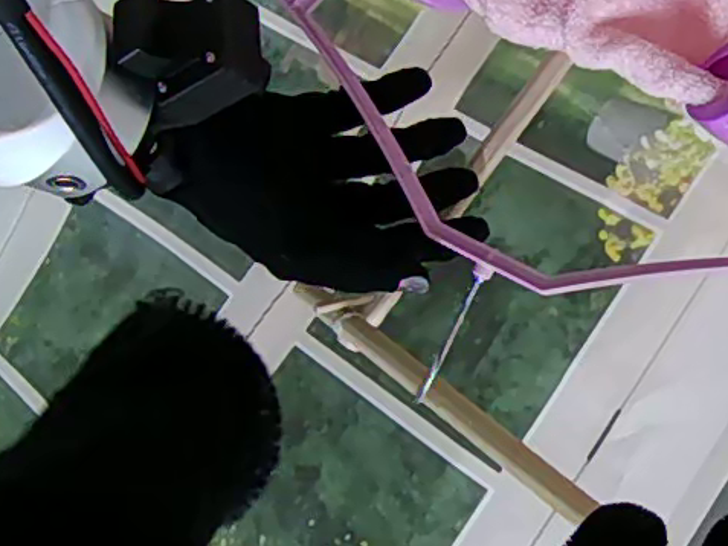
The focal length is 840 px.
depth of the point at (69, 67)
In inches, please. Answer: 12.8
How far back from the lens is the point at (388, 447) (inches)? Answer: 23.8
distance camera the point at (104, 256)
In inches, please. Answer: 32.6
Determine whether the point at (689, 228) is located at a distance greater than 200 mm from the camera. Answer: yep
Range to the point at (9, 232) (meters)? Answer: 0.896
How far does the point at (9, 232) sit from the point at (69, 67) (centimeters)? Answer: 61.3
